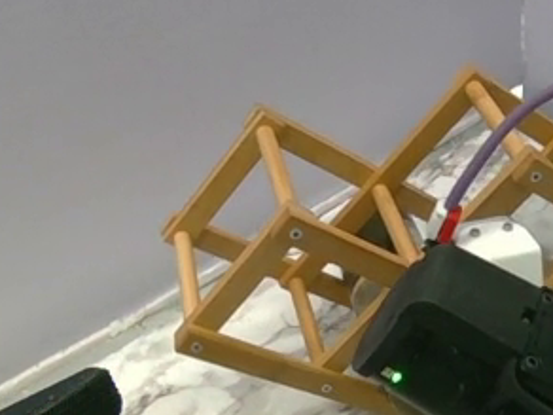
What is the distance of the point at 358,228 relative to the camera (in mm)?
626

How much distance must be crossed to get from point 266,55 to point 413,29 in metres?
0.184

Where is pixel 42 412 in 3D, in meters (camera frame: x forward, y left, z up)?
(0.121, 0.033, -0.030)

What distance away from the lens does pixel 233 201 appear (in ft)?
2.696

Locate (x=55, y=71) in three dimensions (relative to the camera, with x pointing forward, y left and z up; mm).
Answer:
(657, 163, 101)

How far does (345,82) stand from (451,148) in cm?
16.0

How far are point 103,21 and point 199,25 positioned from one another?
84 mm

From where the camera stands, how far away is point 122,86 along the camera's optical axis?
695 mm

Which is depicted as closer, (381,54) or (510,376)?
(510,376)

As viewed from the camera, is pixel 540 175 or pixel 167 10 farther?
pixel 167 10

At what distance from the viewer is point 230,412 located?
679 mm

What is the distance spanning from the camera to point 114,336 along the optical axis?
775 millimetres

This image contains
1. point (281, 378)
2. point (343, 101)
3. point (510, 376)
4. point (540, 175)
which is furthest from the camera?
point (343, 101)

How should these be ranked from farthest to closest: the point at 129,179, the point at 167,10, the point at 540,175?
the point at 129,179, the point at 167,10, the point at 540,175

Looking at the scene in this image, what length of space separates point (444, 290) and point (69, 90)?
433 millimetres

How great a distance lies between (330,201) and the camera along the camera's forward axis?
887mm

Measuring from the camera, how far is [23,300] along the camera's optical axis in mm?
730

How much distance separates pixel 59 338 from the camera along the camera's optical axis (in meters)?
0.768

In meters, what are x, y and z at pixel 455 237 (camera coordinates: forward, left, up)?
(0.451, -0.101, -0.017)

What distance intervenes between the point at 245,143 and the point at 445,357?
288 mm

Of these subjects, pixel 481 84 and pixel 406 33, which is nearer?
pixel 481 84

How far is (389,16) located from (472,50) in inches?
5.80

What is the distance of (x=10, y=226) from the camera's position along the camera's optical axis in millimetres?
692
